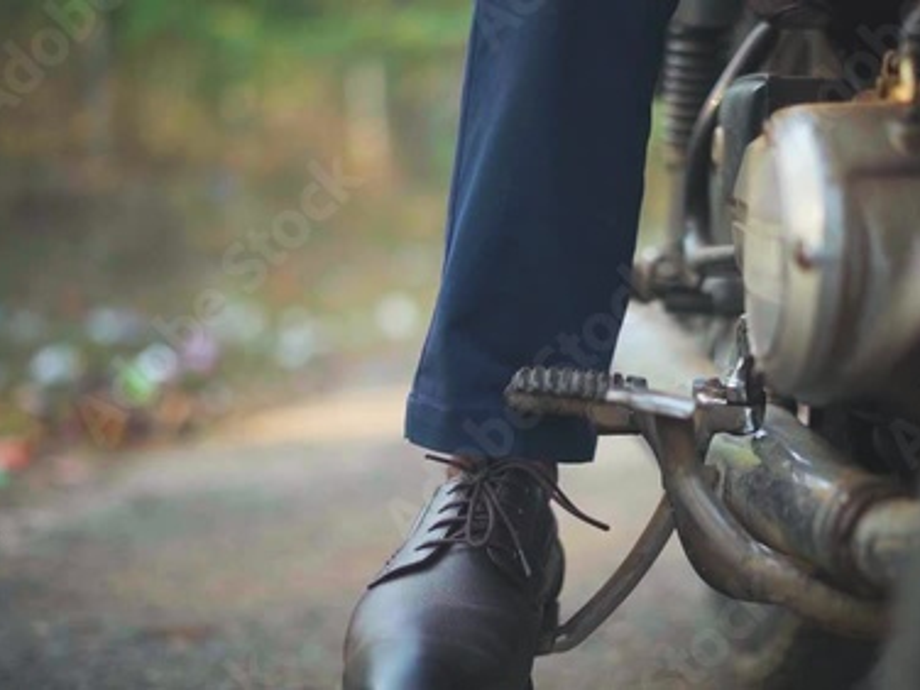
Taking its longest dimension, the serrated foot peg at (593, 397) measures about 13 centimeters.
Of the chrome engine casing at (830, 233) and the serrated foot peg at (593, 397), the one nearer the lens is the chrome engine casing.
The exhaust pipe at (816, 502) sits 157 centimeters from the camera.
